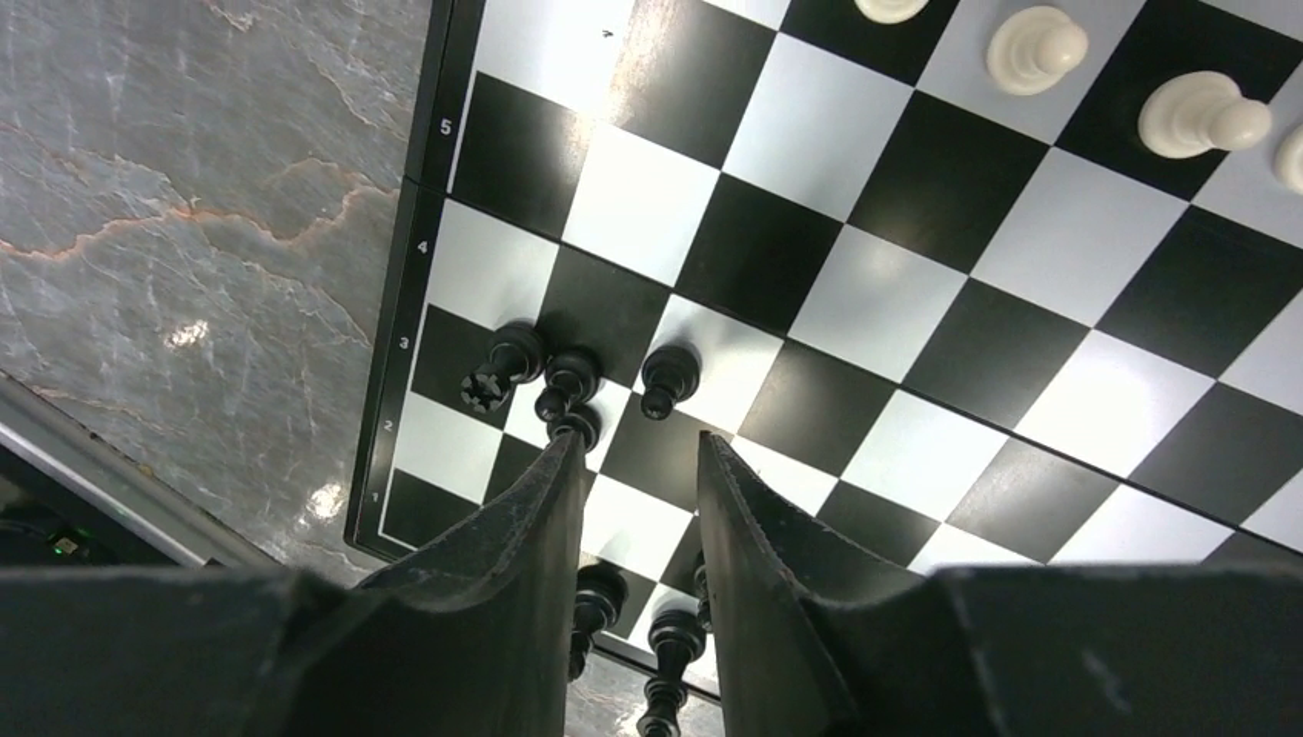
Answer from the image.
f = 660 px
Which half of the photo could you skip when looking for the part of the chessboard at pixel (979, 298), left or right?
Left.
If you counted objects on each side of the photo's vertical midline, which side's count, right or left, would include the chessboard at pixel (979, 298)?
Right.
